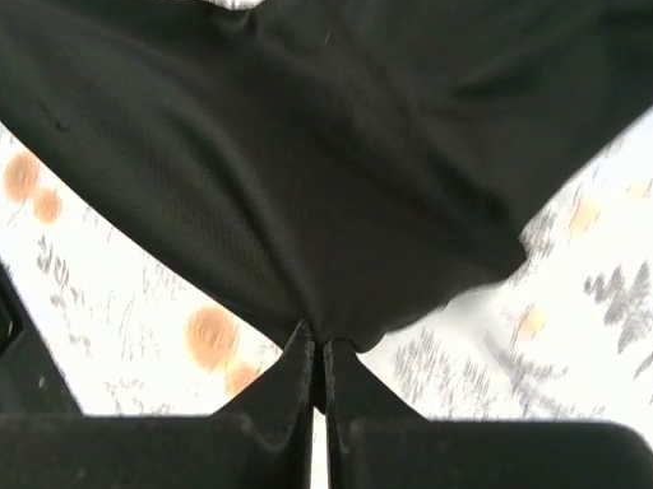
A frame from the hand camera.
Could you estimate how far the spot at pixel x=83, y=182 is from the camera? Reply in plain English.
The camera is separated from the spot at pixel x=83, y=182 by 7.1 inches.

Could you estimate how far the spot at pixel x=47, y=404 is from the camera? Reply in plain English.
The camera is separated from the spot at pixel x=47, y=404 by 14.2 inches.

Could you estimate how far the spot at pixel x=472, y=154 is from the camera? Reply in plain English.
The camera is separated from the spot at pixel x=472, y=154 by 10.3 inches.

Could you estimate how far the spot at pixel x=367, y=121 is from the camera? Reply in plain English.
The camera is separated from the spot at pixel x=367, y=121 by 10.9 inches.

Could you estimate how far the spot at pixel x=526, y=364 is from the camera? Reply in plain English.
The camera is separated from the spot at pixel x=526, y=364 by 9.9 inches.

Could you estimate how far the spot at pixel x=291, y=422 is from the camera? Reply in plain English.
The camera is separated from the spot at pixel x=291, y=422 by 2.9 inches.

